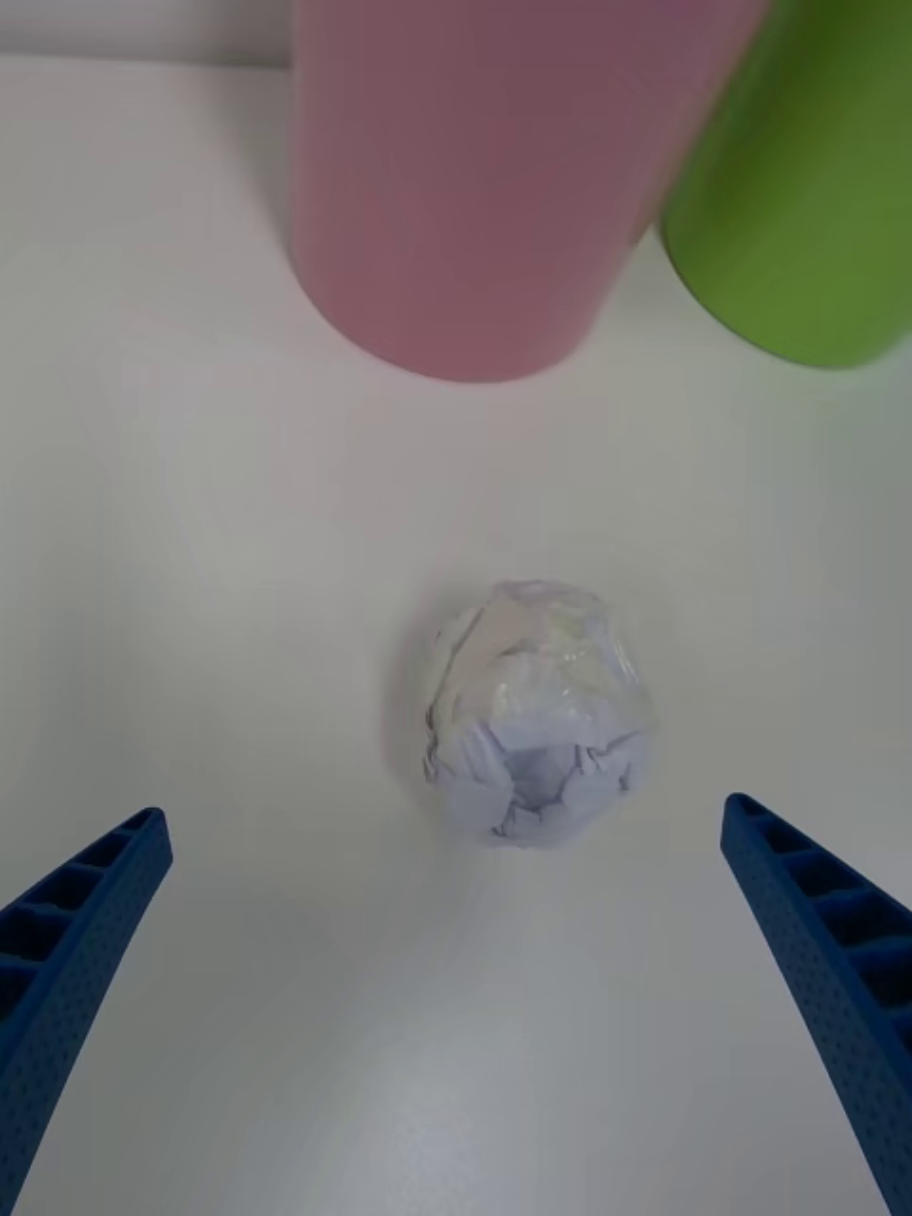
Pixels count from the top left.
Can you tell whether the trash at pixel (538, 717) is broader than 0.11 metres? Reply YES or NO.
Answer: NO
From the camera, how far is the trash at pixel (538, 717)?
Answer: 7.9 inches
